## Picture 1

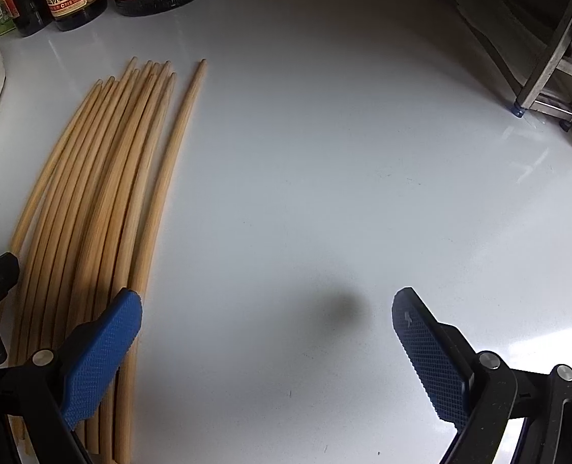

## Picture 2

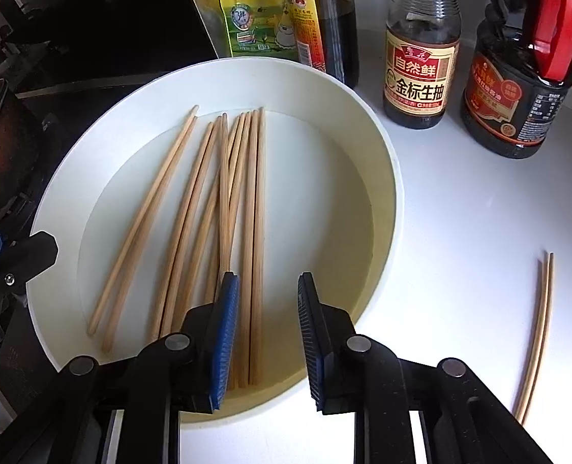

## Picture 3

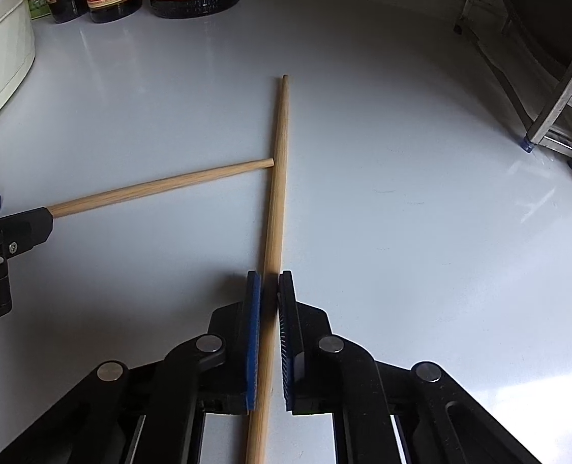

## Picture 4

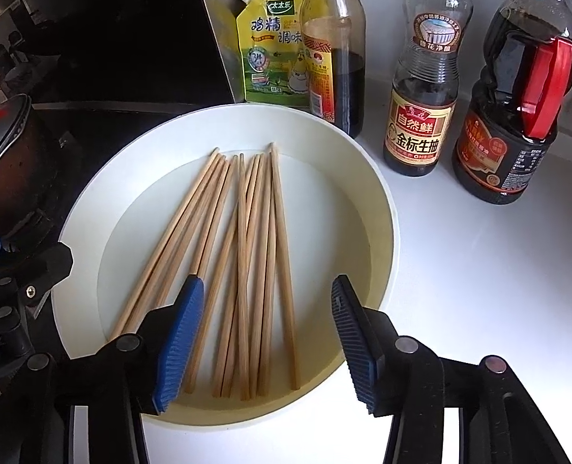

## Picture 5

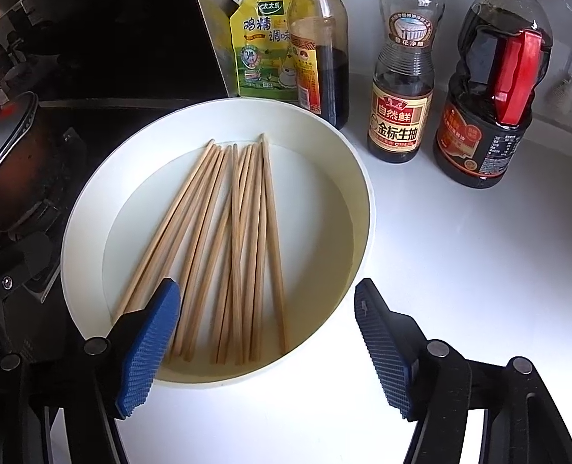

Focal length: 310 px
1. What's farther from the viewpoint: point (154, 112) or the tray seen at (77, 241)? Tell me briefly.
Point (154, 112) is further away.
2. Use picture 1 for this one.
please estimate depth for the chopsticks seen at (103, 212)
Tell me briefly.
It's roughly 5.2 in from the lens.
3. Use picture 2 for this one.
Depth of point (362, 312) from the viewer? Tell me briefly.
The camera is 5.5 in from point (362, 312).
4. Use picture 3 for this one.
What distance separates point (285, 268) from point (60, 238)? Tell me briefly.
Estimated: 4.6 in.
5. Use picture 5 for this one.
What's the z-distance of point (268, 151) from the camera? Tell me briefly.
It's roughly 13.6 in from the lens.
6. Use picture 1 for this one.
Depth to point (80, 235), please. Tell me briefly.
5.2 in or so.
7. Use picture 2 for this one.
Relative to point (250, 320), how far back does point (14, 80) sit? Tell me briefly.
Around 16.6 in deeper.
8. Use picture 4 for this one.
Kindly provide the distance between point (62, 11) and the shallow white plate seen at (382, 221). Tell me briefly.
Around 22.7 in, point to point.
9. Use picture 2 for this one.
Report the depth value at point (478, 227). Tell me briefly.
Roughly 8.8 in.
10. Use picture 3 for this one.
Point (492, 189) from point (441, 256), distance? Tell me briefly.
roughly 2.8 in
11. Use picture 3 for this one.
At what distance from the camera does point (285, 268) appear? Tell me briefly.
Somewhere near 5.3 in.
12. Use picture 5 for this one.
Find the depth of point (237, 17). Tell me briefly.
I'd estimate 14.0 in.
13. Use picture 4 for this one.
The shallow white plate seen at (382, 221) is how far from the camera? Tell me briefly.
Roughly 9.0 in.
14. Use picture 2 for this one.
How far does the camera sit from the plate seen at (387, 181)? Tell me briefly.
7.0 in from the camera.
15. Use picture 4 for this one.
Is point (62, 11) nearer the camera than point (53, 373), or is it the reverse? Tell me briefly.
It looks like point (53, 373) is nearer.
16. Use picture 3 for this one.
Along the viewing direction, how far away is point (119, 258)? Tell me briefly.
The depth is 5.1 in.
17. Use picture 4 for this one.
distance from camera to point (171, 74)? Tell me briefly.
Around 15.1 in.
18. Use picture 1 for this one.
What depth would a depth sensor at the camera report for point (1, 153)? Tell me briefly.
Approximately 6.2 in.
